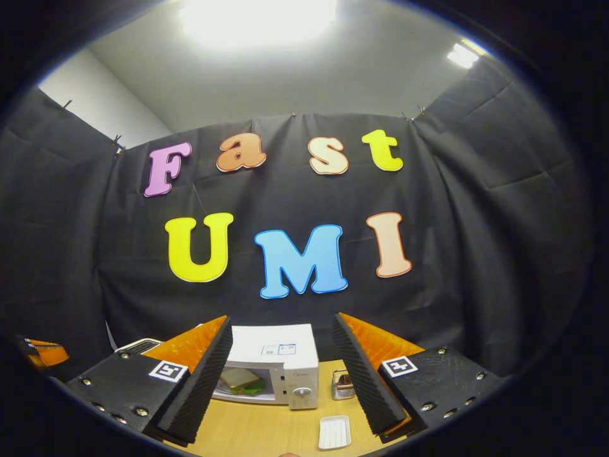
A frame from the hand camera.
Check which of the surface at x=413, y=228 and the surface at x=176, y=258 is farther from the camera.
The surface at x=413, y=228 is deeper.
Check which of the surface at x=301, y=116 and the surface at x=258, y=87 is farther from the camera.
The surface at x=258, y=87 is deeper.
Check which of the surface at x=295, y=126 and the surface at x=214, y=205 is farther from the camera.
The surface at x=295, y=126 is deeper.
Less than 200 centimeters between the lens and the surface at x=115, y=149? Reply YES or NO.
YES
